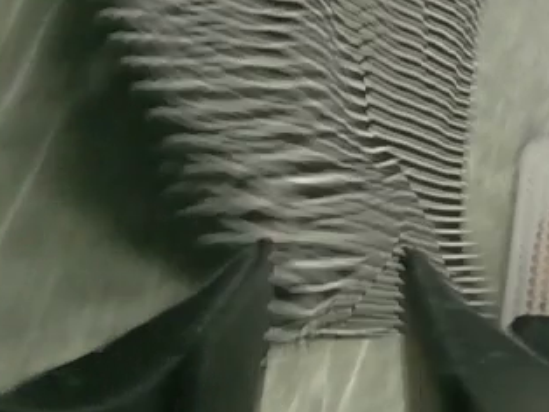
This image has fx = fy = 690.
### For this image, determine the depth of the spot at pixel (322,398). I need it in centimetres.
41.2

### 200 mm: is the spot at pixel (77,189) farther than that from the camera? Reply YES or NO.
YES

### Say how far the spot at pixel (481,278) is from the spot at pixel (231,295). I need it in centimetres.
51.1

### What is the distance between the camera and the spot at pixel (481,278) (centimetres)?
58.4

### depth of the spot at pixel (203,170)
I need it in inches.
11.9

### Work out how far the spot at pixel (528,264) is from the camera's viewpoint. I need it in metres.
0.609

